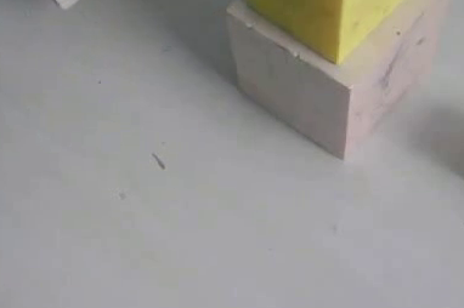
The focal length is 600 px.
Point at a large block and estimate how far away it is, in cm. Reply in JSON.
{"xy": [333, 103], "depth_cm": 30.5}
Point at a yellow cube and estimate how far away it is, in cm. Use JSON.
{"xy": [328, 0], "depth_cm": 25.3}
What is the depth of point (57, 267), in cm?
37.3
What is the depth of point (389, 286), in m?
0.32
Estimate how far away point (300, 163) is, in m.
0.36
